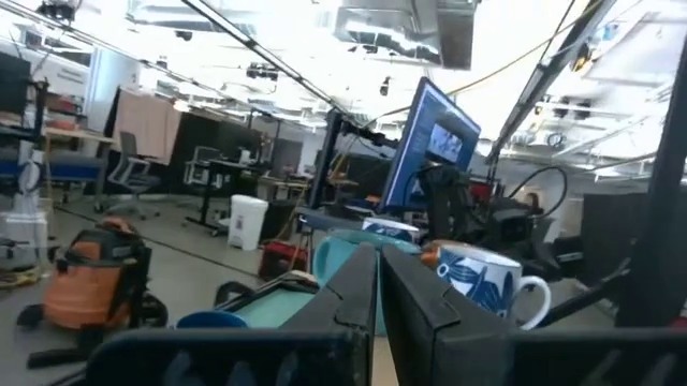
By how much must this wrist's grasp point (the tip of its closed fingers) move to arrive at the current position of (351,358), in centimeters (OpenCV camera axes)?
(-1.0, -0.2, -7.4)

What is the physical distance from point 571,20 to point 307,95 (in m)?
3.401

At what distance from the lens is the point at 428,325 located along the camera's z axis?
0.200 ft

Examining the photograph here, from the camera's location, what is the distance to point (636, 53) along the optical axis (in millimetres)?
3580

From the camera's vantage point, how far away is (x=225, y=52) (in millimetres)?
5160

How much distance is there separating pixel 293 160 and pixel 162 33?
8.591 feet

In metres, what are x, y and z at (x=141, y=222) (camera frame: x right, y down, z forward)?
(-2.515, 0.323, 4.227)

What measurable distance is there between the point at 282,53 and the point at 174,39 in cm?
161.4

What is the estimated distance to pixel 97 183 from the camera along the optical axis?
4.251 m

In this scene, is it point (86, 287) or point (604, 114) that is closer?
point (86, 287)

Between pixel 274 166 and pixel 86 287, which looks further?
pixel 274 166

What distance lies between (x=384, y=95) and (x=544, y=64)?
203.1 centimetres

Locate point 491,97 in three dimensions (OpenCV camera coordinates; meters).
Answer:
(1.898, -1.303, 4.544)

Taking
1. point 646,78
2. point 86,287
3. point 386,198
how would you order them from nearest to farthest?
point 386,198 < point 86,287 < point 646,78

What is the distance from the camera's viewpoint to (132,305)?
190.6 cm

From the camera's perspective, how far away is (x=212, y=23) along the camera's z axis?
426.3 centimetres

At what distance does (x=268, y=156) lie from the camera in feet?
17.094

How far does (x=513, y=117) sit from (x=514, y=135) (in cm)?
49.6

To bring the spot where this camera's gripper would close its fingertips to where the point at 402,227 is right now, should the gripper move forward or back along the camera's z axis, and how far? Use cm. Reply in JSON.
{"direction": "forward", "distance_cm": 39.0}

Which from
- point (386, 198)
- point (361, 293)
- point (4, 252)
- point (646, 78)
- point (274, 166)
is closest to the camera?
point (361, 293)

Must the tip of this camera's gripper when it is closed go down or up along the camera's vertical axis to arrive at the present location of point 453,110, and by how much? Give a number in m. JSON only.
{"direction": "up", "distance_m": 0.338}

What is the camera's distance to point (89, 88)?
15.125ft

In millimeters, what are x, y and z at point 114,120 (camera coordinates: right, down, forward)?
(-2785, -906, 4128)

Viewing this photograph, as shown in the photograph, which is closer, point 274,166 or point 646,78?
point 646,78

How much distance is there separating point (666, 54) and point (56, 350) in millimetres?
5389

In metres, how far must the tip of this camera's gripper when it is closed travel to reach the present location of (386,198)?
0.970

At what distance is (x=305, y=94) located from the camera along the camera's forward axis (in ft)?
17.333
